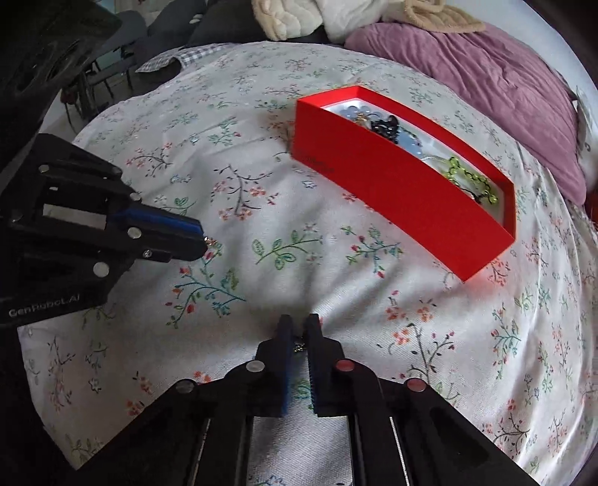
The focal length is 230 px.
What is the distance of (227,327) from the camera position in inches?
4.47

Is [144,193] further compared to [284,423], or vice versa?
[144,193]

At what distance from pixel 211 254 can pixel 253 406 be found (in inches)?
3.71

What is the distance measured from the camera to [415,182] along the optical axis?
124 mm

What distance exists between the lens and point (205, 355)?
0.103 meters

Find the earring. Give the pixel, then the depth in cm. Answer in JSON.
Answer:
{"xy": [212, 243], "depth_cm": 13.6}

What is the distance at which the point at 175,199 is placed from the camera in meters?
0.151

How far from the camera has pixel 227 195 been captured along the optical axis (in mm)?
153

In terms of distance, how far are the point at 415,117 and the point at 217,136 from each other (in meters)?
0.187

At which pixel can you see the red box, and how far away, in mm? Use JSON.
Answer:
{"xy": [404, 194], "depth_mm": 136}

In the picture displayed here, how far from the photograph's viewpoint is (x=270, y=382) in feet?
0.236

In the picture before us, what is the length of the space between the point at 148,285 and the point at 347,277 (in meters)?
0.117

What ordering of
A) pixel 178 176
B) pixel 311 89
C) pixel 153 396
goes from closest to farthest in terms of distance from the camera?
pixel 153 396
pixel 178 176
pixel 311 89

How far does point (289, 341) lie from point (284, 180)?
0.389ft

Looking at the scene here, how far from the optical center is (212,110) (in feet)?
0.710

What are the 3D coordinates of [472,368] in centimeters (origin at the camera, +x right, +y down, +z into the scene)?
(10.9, 6.7, 10.4)

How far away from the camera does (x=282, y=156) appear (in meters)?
0.182

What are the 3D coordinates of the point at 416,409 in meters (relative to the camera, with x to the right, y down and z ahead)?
(0.036, 0.045, 0.054)

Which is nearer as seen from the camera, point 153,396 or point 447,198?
point 153,396
